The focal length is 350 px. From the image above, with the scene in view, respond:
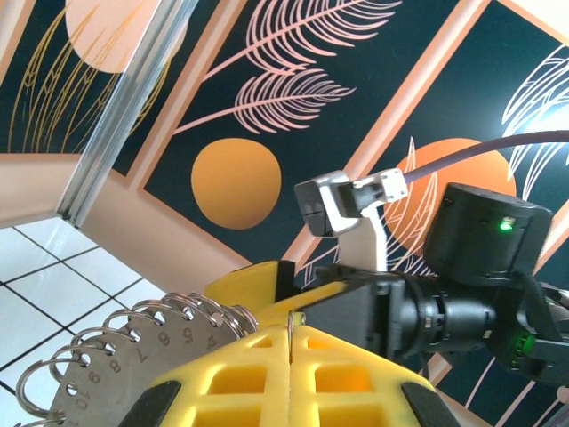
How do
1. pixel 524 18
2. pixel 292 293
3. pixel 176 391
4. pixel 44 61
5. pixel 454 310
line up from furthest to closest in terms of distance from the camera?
pixel 524 18 → pixel 44 61 → pixel 292 293 → pixel 454 310 → pixel 176 391

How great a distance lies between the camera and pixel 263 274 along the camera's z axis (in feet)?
0.907

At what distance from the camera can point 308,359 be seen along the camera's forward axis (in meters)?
0.072

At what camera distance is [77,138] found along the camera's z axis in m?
0.629

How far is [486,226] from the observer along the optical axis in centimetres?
23.0

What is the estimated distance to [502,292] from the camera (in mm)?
254

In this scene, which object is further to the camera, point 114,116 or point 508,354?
point 114,116

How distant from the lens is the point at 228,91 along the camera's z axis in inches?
25.61

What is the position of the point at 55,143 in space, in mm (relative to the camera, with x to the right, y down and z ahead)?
(-382, -121, 586)

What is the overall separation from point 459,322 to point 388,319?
0.095m

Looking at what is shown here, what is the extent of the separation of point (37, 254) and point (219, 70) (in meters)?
0.432

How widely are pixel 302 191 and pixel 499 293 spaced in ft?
0.533

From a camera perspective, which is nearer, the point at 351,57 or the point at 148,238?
the point at 351,57

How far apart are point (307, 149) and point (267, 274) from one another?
1.354ft

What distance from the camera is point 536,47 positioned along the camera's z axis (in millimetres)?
567

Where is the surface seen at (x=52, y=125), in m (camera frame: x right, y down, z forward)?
(-0.368, -0.143, 0.555)

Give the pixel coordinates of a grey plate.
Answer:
[84,391]

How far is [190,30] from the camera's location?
0.639m
